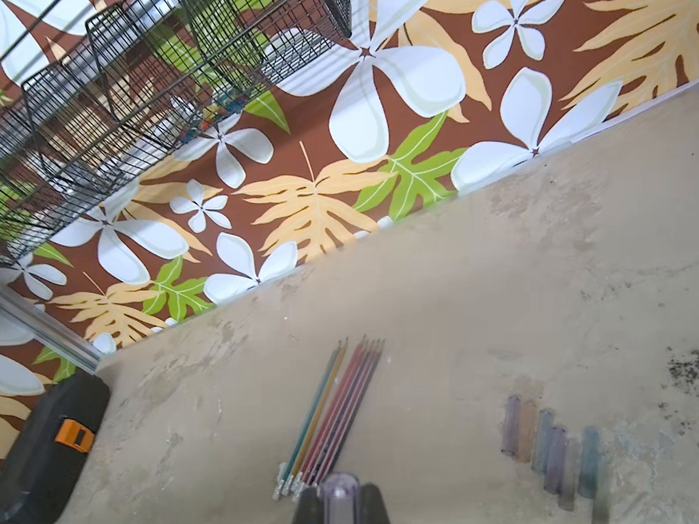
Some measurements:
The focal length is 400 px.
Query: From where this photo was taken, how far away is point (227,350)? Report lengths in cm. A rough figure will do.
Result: 63 cm
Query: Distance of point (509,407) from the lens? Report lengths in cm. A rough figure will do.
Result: 35 cm
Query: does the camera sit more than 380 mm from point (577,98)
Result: yes
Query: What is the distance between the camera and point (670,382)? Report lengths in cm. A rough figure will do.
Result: 31 cm
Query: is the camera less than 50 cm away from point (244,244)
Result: no
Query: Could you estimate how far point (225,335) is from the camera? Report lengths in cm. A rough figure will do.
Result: 66 cm
